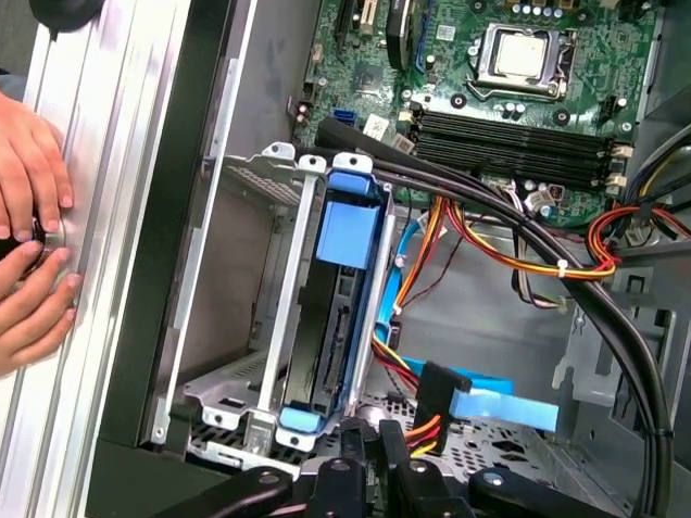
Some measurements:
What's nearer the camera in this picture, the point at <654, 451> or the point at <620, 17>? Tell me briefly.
The point at <654, 451>, by the look of it.
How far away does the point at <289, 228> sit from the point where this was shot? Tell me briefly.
It's 35.4 centimetres away.
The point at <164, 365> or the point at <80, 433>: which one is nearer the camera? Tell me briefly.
The point at <164, 365> is nearer the lens.
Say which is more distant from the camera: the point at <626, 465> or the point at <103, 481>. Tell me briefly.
Farther: the point at <626, 465>
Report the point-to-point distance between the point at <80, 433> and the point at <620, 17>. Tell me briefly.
About 54.6 centimetres apart.
